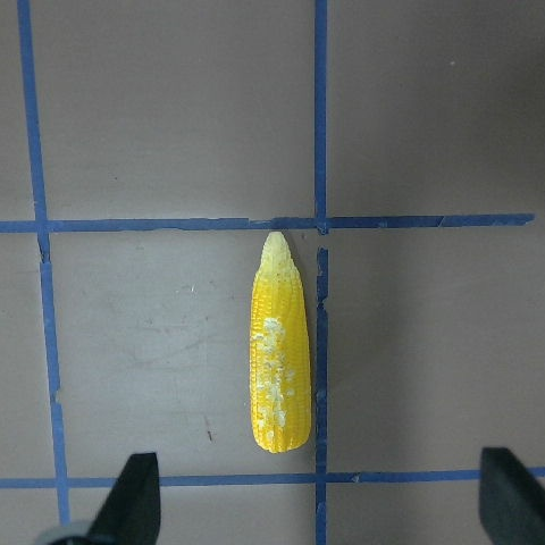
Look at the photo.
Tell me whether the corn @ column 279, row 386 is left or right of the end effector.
left
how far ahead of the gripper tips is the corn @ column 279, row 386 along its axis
24.4 centimetres
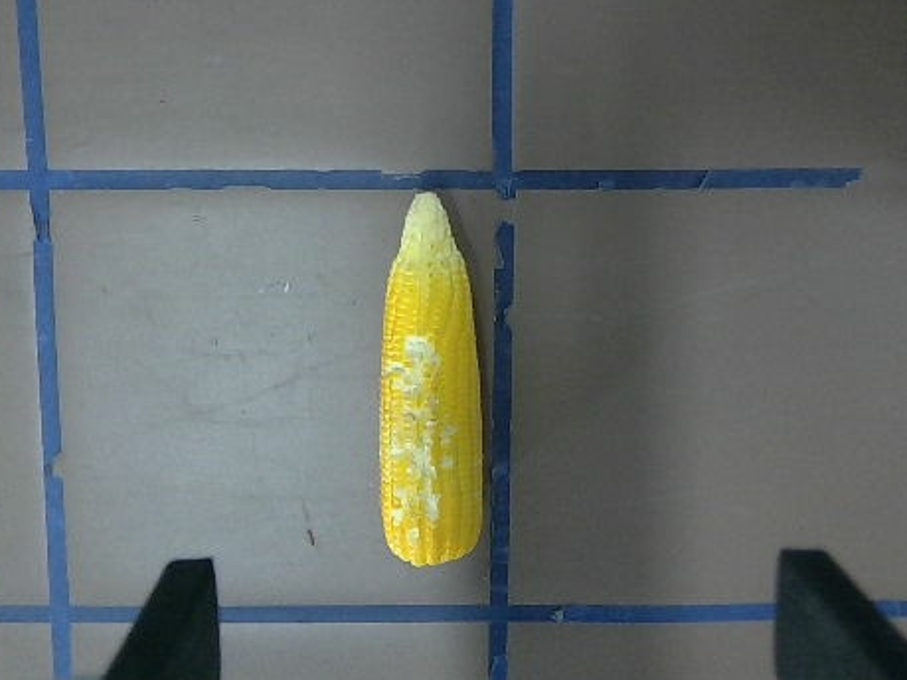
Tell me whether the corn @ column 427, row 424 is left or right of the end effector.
left
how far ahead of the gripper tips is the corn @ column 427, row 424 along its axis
27.8 centimetres
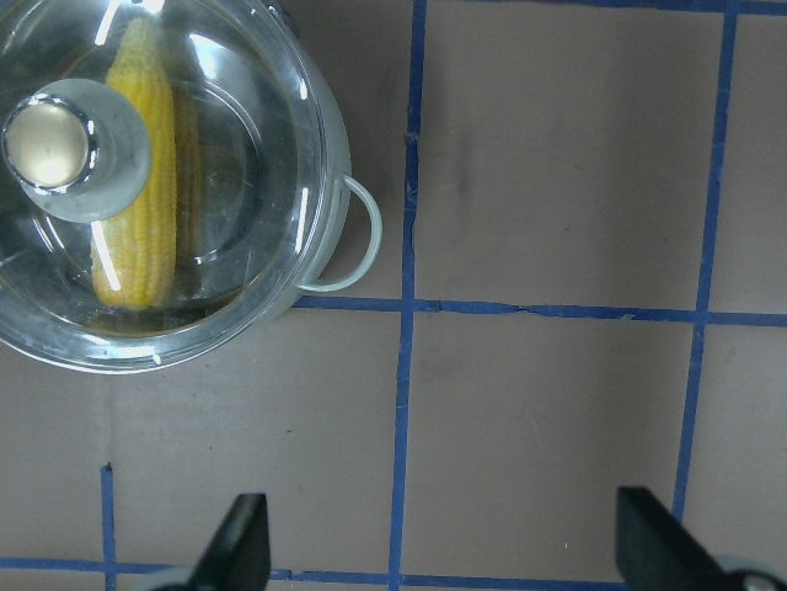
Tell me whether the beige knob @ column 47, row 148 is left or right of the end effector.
left
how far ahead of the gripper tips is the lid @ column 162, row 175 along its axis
21.7 centimetres
